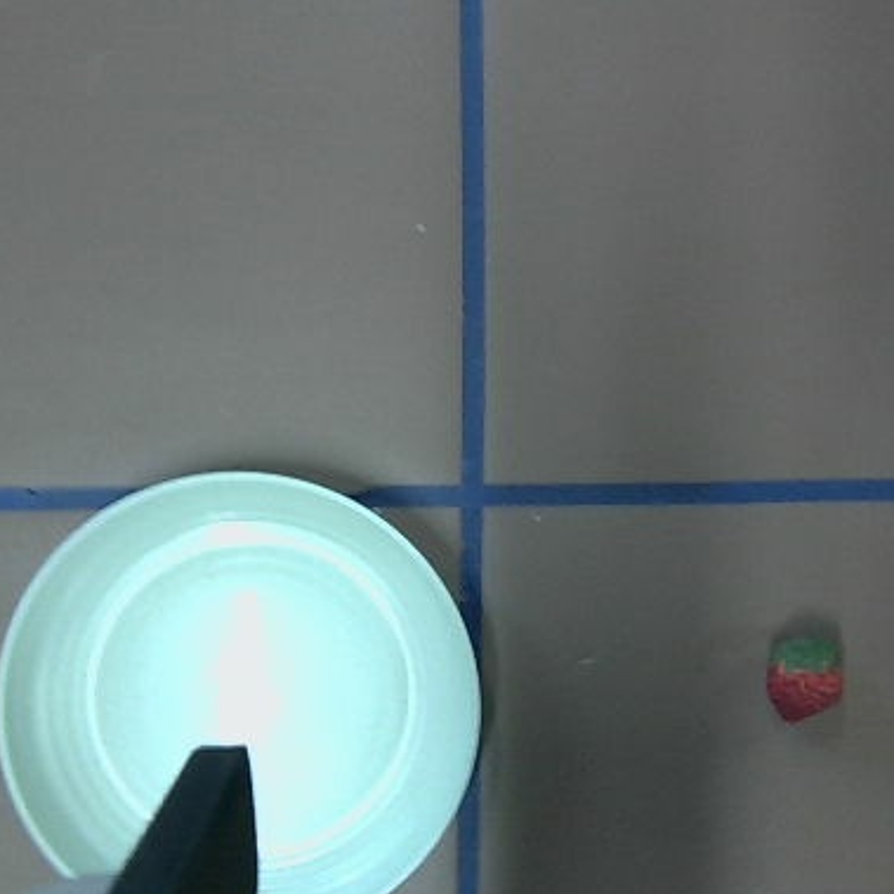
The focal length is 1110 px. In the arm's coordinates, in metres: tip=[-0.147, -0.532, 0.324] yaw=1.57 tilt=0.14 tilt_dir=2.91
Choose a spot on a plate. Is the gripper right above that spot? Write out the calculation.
Plate: at (229, 607)
Spot straight below the gripper: (523, 544)
Offset right in the image ~ -0.124 m
Offset up in the image ~ -0.024 m
Image right, in the arm's axes = (cos(yaw), sin(yaw)) = (cos(1.57), sin(1.57)) = (0.001, 1.000)
Image up, in the arm's axes = (-sin(yaw), cos(yaw)) = (-1.000, 0.001)
Move = offset right * image right + offset up * image up = -0.124 * (0.001, 1.000) + (-0.024) * (-1.000, 0.001) = (0.024, -0.124) m
New position = tip + move = (-0.147, -0.532) + (0.024, -0.124) = (-0.123, -0.656) m
Distance to move = sqrt(0.024**2 + (-0.124)**2) = 0.126 m
Lined up (within 0.02 m)? 0.126 >= 0.02, so no
